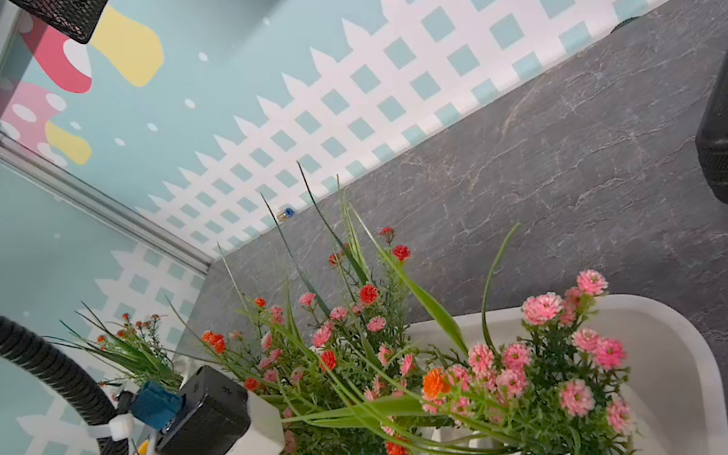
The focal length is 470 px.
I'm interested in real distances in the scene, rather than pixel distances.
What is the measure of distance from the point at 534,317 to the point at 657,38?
0.372 m

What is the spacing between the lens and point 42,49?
74.0 cm

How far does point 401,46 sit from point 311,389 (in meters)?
0.446

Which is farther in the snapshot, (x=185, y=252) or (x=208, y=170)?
(x=185, y=252)

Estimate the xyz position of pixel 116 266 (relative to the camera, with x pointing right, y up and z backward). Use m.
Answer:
(-0.455, -0.076, -0.959)

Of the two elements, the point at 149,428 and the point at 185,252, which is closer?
the point at 149,428

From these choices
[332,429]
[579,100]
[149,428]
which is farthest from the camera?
[579,100]

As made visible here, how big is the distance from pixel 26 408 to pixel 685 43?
98.5cm

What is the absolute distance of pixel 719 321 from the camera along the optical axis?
9.72 inches

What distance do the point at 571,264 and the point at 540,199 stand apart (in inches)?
3.21

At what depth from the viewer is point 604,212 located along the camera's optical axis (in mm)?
350

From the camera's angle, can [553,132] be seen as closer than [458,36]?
Yes

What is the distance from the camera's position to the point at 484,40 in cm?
55.2

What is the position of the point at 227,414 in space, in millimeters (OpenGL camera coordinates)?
(-58, -76, -205)

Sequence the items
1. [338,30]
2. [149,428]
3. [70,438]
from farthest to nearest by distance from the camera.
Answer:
[70,438] → [338,30] → [149,428]

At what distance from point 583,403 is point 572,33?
1.594 feet

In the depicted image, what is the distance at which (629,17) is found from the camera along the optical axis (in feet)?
1.594

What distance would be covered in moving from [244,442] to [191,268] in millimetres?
889

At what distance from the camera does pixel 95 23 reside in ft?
1.475

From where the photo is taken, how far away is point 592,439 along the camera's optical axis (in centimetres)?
13.7

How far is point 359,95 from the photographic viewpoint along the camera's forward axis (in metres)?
0.655

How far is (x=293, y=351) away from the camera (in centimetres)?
26.6

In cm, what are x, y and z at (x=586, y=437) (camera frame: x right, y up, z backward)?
(7.2, -6.3, -13.7)
